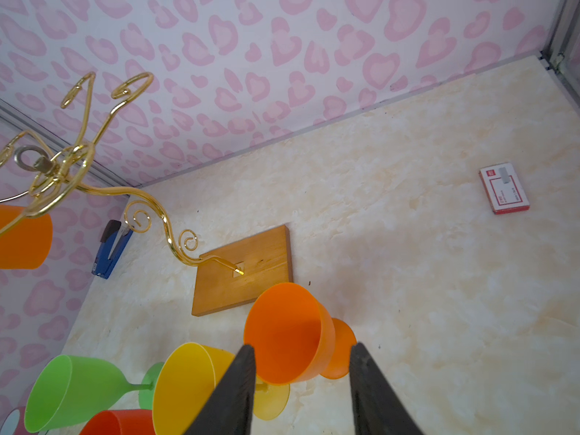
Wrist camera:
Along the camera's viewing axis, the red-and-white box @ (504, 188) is 34.0 centimeters out.
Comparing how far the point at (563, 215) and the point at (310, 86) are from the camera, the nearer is the point at (563, 215).
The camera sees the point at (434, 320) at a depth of 31.9 centimeters.
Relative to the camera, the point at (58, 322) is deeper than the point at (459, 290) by 40.1 centimeters.
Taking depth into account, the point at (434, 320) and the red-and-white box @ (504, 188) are 20.4 centimeters apart.
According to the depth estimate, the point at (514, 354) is 27.0 centimeters from the camera.
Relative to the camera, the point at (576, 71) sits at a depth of 41.6 centimeters.
